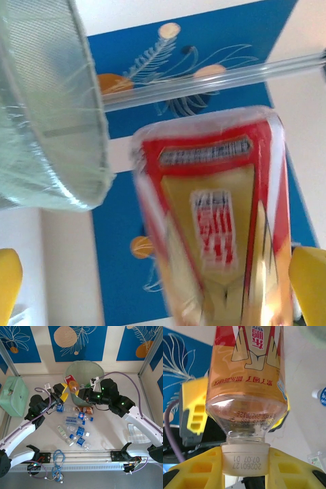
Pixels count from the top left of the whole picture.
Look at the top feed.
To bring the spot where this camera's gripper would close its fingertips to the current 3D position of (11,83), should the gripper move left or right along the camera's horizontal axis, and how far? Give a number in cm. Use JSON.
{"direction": "left", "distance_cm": 6.8}

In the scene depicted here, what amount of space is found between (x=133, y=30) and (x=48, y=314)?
75.0 centimetres

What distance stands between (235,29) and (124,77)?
0.320 m

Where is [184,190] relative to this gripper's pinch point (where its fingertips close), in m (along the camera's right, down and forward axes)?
(0.011, -0.025, 0.001)

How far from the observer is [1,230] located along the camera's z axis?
1.761 ft

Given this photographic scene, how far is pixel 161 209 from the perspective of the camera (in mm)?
99

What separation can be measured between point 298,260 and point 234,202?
28mm

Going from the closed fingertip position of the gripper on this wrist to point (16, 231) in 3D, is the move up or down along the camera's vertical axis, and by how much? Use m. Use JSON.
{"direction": "down", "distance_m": 0.122}

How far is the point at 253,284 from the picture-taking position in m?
0.097

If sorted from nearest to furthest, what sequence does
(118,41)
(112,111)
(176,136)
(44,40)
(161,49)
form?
(176,136), (44,40), (118,41), (161,49), (112,111)

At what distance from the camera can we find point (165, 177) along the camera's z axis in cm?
9.5

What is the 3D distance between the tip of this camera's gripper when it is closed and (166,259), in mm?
14

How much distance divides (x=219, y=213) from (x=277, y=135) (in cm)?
3.2

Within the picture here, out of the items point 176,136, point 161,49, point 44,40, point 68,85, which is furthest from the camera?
point 161,49

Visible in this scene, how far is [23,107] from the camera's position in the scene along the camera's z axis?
5.07 inches

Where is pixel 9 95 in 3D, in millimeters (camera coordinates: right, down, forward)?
(-73, -32, 123)

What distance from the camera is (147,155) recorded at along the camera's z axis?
0.095m

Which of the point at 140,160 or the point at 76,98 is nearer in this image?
the point at 140,160

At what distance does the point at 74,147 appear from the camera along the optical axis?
33.6cm

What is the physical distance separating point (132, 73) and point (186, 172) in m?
0.724

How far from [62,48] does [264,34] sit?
22.60 inches

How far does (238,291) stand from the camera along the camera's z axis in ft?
0.324

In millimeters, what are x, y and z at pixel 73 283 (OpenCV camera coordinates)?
(-249, 334, 724)

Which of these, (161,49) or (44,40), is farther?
(161,49)

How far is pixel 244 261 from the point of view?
96 millimetres

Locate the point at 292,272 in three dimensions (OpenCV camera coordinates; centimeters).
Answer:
(4.5, 3.8, 9.5)
